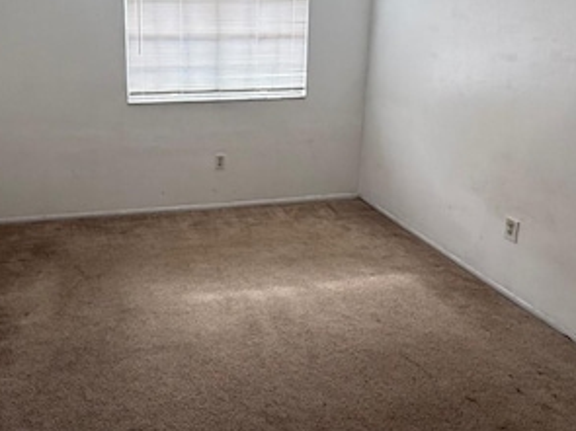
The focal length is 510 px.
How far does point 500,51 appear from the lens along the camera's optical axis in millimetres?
3056

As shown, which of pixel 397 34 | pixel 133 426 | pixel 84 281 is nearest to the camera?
pixel 133 426

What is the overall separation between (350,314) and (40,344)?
162 centimetres

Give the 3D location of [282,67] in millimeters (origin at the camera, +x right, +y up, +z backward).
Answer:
(-67, 1234, -4071)

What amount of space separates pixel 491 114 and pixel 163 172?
2.34 m

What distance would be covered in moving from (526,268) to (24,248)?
3.08 m

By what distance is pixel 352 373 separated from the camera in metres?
2.55

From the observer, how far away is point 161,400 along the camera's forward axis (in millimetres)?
2232

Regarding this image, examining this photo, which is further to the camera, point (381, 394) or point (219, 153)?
point (219, 153)

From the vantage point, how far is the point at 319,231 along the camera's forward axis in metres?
3.99

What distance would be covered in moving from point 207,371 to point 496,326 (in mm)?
1548

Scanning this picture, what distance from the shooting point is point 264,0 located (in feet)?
12.5

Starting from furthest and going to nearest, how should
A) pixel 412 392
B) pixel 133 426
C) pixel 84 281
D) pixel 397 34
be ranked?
pixel 397 34, pixel 84 281, pixel 412 392, pixel 133 426

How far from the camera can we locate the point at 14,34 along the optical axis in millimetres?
3162

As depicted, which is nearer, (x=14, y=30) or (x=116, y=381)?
(x=116, y=381)

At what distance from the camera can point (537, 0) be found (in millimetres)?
2754

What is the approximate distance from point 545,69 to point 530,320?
1.33m

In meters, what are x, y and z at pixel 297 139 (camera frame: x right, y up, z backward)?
(0.05, 0.67, -4.33)

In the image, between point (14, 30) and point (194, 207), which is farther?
point (194, 207)

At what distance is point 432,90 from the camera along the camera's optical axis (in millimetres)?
3659

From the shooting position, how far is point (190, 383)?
7.71ft

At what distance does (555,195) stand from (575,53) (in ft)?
2.36

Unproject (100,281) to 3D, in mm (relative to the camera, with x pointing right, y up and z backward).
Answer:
(-1158, -394, -3033)
